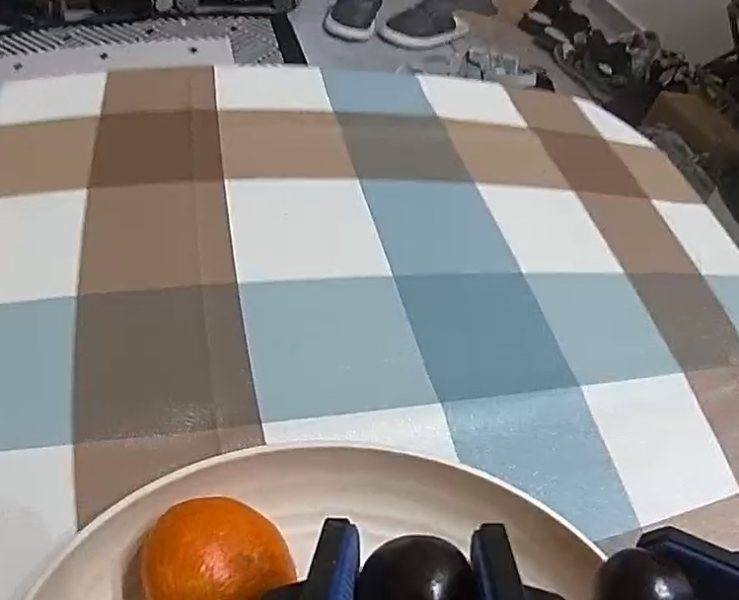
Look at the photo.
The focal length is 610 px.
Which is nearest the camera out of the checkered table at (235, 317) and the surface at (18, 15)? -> The checkered table at (235, 317)
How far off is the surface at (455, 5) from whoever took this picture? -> 7.4 feet
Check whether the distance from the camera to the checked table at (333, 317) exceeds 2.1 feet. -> No
